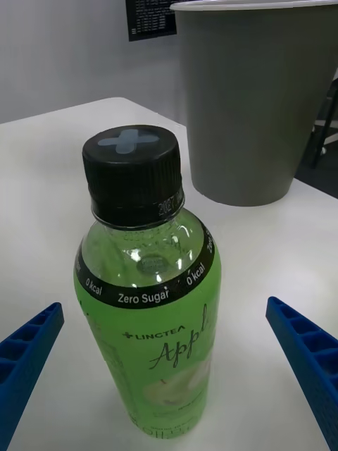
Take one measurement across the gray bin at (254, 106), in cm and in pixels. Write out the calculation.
Physical size ≈ 15.9 cm
Edge pixels: (186, 103), (322, 103)
Size in pixels = 322 - 186 = 136 px
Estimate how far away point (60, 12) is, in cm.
133.4
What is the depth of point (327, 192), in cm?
163.8
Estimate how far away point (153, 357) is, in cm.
11.0
